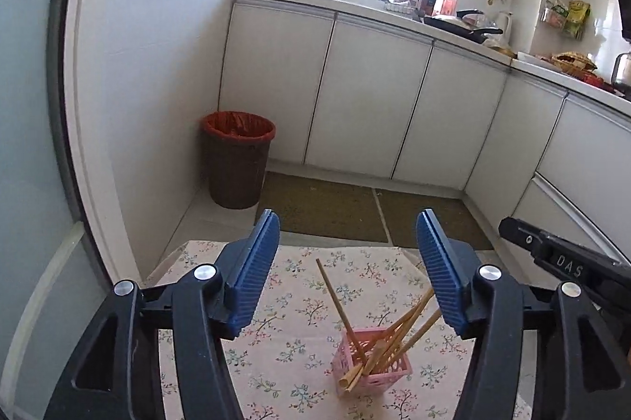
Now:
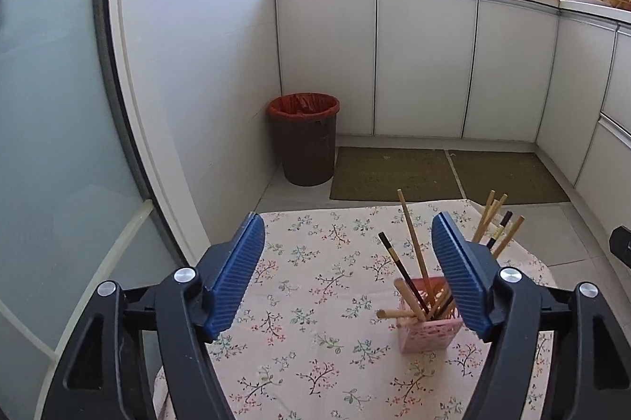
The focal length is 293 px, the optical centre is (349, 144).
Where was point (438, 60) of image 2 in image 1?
[381, 100]
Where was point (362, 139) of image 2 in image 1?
[290, 166]
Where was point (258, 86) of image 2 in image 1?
[198, 98]
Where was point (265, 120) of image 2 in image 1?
[197, 135]
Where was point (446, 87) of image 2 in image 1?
[384, 127]
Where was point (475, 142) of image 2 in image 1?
[404, 184]
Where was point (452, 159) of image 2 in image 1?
[379, 198]
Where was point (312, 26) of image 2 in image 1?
[263, 45]
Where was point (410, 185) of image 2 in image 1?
[335, 220]
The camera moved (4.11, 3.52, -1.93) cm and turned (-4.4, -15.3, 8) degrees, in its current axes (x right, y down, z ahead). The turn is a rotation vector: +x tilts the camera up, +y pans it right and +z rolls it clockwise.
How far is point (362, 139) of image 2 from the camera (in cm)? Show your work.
In image 1: (290, 166)
Lens distortion: small
Corrected for the turn = (290, 166) rotated by (4.4, 15.3, -8) degrees = (371, 146)
Shift in x = 371 - 362 = 9 px, too small to triangulate
Depth by eye: about 132.5 cm
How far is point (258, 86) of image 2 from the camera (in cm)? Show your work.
In image 1: (198, 98)
Lens distortion: too large to triangulate
Depth by eye: about 98.2 cm
